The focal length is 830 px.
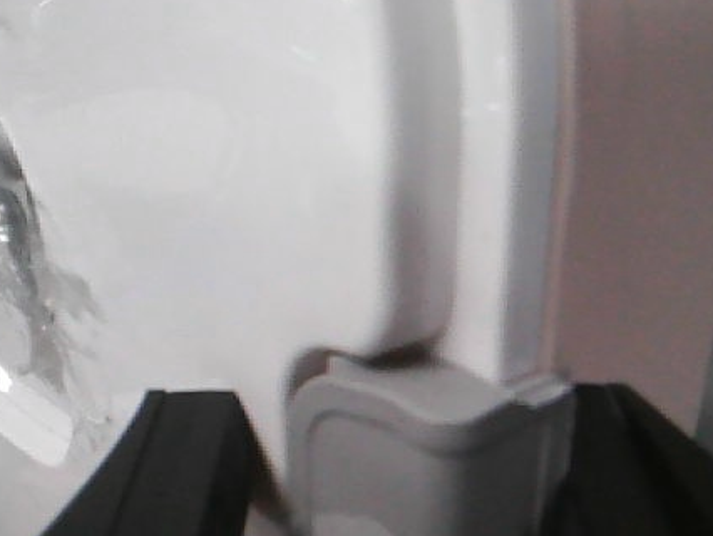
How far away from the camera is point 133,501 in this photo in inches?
3.43

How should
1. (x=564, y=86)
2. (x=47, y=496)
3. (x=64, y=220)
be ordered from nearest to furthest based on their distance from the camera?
(x=564, y=86) < (x=64, y=220) < (x=47, y=496)

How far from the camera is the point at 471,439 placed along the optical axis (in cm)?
8.4

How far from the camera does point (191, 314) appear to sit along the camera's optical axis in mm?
117

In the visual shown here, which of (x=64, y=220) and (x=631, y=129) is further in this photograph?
(x=64, y=220)

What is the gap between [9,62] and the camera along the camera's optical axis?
0.123 metres

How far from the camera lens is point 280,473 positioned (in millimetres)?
110

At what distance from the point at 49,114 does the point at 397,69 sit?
0.212ft

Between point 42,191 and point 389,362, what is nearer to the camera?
point 389,362

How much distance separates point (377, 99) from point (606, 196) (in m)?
0.028

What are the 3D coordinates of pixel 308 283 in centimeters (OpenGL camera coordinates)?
(-0.5, -0.2, -9.6)

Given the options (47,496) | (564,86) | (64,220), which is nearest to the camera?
(564,86)

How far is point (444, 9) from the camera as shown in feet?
0.254

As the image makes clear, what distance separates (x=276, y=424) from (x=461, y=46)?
0.179 ft

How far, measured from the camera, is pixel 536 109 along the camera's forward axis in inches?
3.14

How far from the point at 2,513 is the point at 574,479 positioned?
8.03 inches

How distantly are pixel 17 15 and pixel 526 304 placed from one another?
0.082 m

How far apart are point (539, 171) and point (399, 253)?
1.7 cm

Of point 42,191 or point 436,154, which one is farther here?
point 42,191

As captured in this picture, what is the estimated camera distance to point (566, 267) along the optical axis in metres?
0.090

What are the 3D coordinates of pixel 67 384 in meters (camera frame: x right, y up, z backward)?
(-0.056, -0.023, -0.166)

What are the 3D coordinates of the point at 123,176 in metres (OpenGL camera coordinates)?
(-0.033, 0.013, -0.116)

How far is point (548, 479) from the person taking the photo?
0.306 ft
